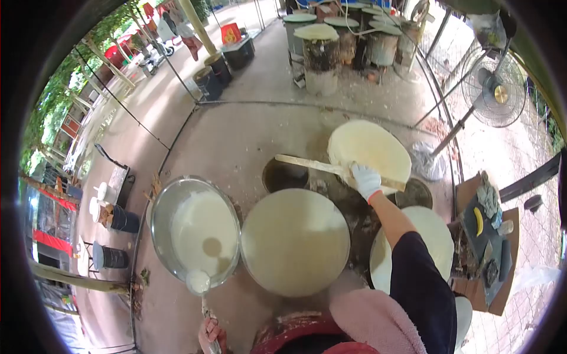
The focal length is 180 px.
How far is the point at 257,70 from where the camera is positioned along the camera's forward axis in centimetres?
216.1

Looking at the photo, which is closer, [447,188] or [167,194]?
[167,194]

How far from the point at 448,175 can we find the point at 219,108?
2747 millimetres

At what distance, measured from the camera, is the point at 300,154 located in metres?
1.666

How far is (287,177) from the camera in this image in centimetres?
141.6

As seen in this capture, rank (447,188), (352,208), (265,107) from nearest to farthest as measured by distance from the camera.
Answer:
(352,208) < (447,188) < (265,107)

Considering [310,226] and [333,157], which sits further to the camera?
[333,157]

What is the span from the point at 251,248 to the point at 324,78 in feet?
5.685

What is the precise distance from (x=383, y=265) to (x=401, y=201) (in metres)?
0.994

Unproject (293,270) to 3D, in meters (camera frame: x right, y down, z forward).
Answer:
(-0.008, 0.282, 0.580)

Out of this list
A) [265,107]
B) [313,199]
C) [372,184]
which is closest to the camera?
[372,184]

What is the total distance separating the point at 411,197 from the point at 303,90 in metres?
1.645

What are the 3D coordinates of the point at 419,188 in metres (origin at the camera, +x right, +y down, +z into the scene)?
(0.842, -0.001, 1.039)

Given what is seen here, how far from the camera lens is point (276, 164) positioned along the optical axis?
135.2 centimetres

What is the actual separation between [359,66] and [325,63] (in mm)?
895

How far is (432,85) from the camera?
1.966 m

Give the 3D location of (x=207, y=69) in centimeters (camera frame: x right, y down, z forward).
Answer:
(-108.9, -146.9, 168.1)

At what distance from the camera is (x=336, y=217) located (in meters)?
0.623

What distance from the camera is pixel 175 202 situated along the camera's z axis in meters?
0.849

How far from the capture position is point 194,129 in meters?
1.843

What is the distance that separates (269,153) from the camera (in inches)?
65.42

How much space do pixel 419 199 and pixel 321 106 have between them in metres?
1.345

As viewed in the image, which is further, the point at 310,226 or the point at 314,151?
the point at 314,151
